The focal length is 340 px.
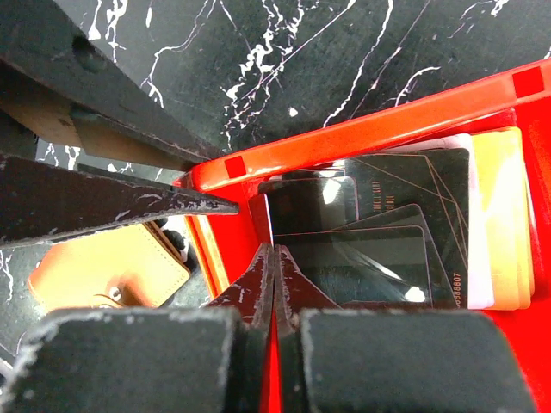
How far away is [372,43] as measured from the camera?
16.8 centimetres

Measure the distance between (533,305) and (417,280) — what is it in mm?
61

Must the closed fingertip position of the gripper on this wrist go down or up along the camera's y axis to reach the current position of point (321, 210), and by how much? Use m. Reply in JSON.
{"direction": "up", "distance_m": 0.019}

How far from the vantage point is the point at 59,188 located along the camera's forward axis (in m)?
0.08

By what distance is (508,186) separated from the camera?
147 mm

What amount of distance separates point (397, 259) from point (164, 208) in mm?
110

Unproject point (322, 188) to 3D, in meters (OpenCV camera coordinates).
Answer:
(0.021, -0.011, 0.167)

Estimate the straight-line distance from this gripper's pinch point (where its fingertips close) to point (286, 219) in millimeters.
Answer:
31

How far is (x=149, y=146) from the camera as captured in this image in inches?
4.13

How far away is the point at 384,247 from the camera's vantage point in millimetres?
161

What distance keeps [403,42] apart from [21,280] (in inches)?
12.32

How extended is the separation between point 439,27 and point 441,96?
0.09 metres

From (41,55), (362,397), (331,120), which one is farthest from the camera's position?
(331,120)

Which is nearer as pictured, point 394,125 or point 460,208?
point 394,125

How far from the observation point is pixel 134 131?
95mm

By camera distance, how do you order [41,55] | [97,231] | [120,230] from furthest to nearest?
[120,230], [97,231], [41,55]

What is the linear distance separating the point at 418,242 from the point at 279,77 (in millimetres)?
112

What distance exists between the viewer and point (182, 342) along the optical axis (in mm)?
33

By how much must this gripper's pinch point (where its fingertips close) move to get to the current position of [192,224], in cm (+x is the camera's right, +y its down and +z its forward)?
(-4.0, -1.2, 1.5)

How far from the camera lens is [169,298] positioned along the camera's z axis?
229 millimetres

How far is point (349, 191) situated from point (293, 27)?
9.2cm

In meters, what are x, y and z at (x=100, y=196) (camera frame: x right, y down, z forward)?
(-0.046, -0.003, 0.086)

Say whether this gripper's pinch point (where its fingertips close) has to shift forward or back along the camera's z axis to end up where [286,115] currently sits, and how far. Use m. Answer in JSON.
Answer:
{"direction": "forward", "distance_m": 0.037}

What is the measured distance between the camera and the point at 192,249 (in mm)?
217

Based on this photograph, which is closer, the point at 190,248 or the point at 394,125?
the point at 394,125

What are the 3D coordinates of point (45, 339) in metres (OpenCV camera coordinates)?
(-0.023, 0.013, 0.033)
